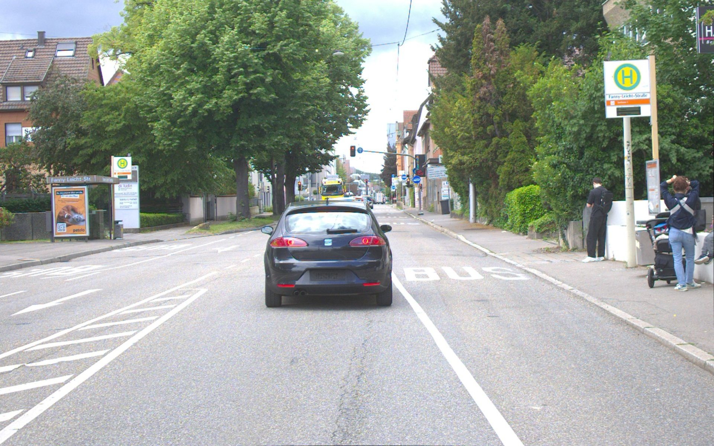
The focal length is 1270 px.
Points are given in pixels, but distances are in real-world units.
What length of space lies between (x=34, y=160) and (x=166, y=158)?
8.52 meters

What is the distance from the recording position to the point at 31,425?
8072 mm

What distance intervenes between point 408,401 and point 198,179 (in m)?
66.3

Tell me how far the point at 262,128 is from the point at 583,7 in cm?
2033

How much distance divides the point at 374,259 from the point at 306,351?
4.64 meters

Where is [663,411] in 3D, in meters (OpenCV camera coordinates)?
(2.04, 1.27, 8.43)

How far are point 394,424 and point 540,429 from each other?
2.98 ft

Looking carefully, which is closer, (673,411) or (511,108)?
(673,411)

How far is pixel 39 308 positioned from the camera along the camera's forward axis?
17.3 metres

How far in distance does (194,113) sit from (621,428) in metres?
62.0

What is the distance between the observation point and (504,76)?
153ft

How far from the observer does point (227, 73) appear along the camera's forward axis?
2623 inches

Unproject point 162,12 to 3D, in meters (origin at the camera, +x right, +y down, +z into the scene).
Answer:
(-10.68, -11.38, 70.76)

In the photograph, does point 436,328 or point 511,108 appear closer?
point 436,328

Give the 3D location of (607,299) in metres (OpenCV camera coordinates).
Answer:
(3.40, 1.07, 17.08)

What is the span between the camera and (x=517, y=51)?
46653 millimetres

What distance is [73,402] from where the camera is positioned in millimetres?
8911

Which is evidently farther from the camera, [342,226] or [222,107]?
[222,107]

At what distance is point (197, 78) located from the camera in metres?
67.4

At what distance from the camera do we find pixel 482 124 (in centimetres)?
4678

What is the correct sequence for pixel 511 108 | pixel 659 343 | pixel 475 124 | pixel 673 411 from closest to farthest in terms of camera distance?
pixel 673 411, pixel 659 343, pixel 511 108, pixel 475 124

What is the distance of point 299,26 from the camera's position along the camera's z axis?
67.0 metres

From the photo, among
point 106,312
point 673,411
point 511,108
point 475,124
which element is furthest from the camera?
point 475,124
